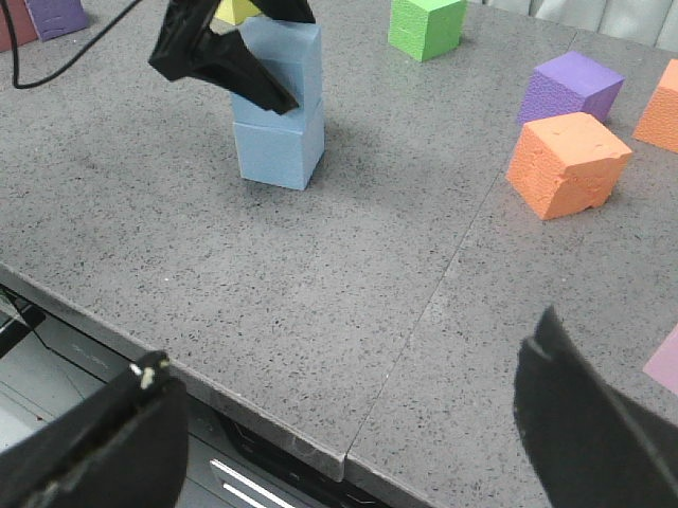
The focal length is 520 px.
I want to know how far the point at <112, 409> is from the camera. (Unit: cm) 8.8 centimeters from the camera.
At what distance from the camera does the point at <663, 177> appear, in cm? 48.3 centimeters, roughly.
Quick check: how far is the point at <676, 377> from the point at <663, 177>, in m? Roughly 0.227 meters in a straight line.
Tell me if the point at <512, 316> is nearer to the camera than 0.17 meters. No.
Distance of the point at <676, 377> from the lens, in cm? Estimated at 33.1 centimeters.
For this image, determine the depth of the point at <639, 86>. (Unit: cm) I'd say 59.1 centimeters.
